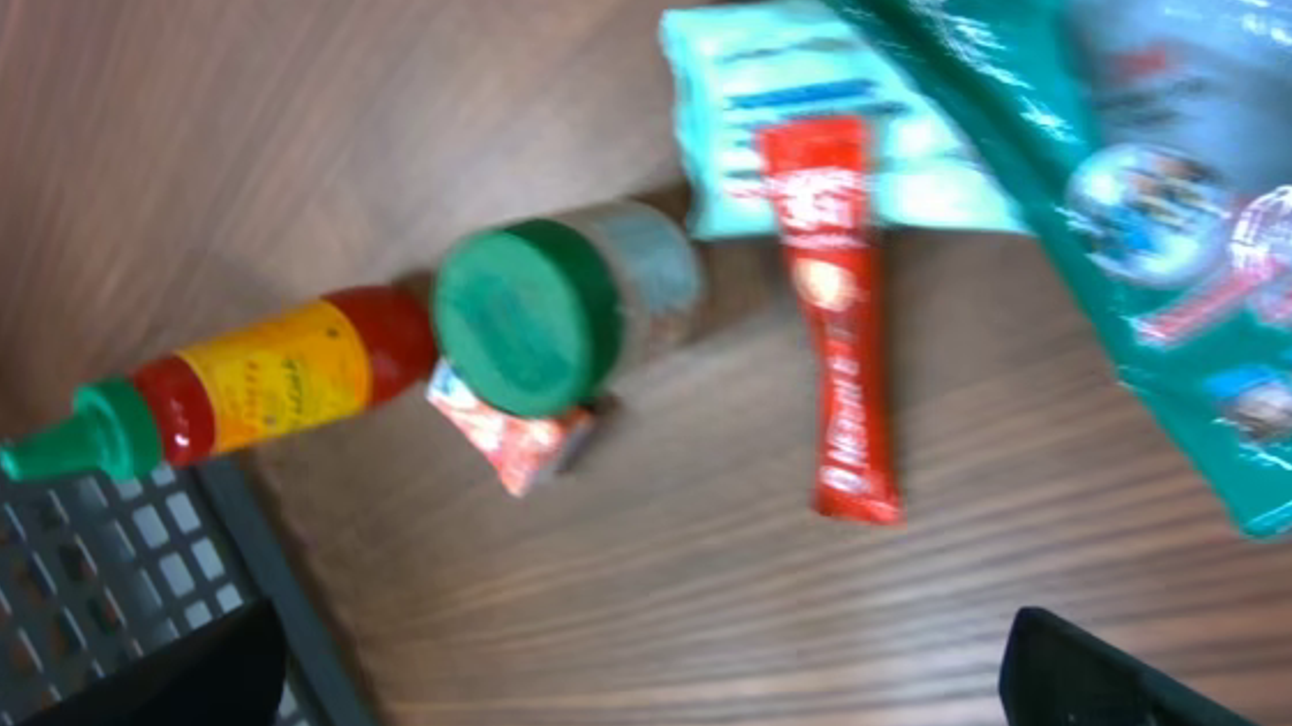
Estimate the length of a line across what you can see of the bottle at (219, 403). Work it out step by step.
True span ≈ 4.7 cm
Endpoints: (197, 343), (236, 449)
Span in the image = √((236 − 197)² + (449 − 343)²) = 113 px
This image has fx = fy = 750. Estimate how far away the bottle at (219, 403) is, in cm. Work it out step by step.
Depth = focal length × true span ÷ span in the image = 750 × 4.7 ÷ 113 = 31.2 cm
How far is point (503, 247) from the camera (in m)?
0.241
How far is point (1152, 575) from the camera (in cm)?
24.4
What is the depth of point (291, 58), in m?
0.394
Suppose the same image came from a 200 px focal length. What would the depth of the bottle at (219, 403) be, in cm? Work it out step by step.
Depth = focal length × true span ÷ span in the image = 200 × 4.7 ÷ 113 = 8.3 cm
